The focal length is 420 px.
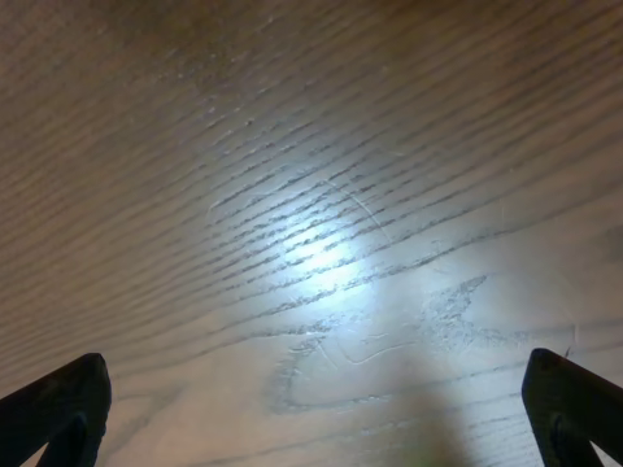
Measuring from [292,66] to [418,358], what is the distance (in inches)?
5.52

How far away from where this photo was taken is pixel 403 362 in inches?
7.87

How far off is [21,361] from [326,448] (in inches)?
6.60

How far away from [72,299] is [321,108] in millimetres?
144

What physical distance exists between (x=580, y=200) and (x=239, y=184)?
129 millimetres

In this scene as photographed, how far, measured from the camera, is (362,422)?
22.1cm

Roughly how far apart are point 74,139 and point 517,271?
18.2 centimetres

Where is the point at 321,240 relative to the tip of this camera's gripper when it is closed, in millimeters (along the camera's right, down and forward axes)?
(4, -32, 77)

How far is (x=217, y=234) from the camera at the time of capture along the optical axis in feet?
0.57

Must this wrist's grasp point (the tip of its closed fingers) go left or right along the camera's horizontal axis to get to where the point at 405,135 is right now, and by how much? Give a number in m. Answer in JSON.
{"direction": "right", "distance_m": 0.033}

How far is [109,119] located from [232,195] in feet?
0.17

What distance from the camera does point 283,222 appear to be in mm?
169

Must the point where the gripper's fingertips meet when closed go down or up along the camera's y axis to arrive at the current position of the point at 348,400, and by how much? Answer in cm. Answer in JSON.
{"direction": "down", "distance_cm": 5.0}

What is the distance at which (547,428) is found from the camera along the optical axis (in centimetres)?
8.7

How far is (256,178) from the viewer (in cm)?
16.1

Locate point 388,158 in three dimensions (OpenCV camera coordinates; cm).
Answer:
(2.8, -2.7, 15.4)

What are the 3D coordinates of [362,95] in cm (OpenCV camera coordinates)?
(1.8, -4.7, 14.4)

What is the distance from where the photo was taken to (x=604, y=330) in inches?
7.21

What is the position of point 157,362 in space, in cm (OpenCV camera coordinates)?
(-7.7, 6.5, 21.0)

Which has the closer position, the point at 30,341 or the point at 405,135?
the point at 405,135

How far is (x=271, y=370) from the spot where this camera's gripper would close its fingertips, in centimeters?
11.9

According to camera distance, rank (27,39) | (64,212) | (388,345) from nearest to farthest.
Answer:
(27,39)
(64,212)
(388,345)

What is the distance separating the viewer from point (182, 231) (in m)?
0.17

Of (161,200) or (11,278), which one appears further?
(11,278)

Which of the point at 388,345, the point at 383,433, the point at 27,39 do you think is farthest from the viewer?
the point at 383,433

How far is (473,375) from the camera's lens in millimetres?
201
